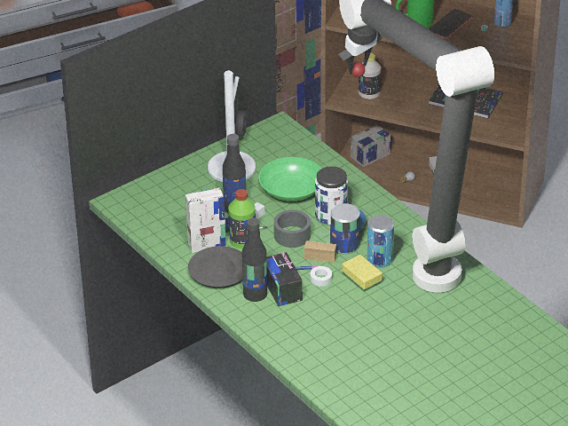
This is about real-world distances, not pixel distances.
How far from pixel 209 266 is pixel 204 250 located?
0.053 metres

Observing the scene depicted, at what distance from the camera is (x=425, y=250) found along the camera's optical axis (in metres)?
4.866

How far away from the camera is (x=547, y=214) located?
632.7 centimetres

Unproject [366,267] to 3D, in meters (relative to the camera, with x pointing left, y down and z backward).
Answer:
(-0.204, 0.136, -4.964)

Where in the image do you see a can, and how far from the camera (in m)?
[344,227], 4.997 m

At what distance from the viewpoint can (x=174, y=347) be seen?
5834 mm

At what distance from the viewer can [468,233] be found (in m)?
6.257

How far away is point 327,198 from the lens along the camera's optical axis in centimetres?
508.4

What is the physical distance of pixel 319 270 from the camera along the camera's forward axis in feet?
16.349

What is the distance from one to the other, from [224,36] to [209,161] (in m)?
0.334

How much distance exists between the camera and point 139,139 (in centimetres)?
529.9

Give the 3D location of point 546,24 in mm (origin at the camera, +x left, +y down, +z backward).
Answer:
(-775, -558, -5894)

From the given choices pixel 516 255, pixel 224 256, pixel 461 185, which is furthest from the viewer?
pixel 516 255

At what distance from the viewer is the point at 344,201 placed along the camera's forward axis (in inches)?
201.13

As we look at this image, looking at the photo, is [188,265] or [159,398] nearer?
[188,265]

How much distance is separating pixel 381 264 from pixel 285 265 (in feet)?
0.840

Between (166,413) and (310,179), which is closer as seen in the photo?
(310,179)

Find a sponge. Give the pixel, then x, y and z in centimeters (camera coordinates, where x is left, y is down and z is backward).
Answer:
[362,272], at (-19.5, 14.9, -494.9)

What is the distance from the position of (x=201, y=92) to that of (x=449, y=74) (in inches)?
42.66
